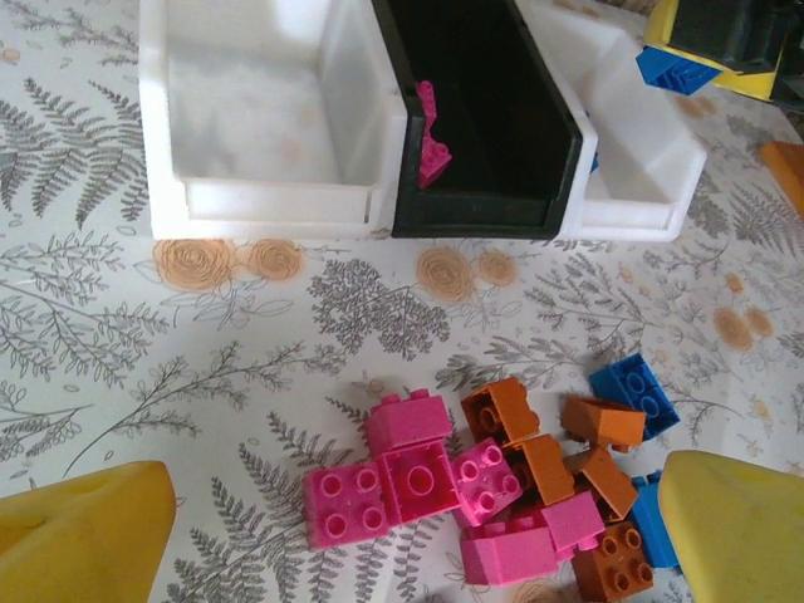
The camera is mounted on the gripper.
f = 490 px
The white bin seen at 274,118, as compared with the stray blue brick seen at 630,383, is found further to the left in the image.
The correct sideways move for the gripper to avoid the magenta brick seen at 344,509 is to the right.
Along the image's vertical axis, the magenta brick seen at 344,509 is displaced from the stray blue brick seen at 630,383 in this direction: down.
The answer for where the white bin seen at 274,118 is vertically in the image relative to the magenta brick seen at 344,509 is up.
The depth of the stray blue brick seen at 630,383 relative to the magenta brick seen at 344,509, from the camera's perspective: farther.
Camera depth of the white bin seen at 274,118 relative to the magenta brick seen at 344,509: farther.
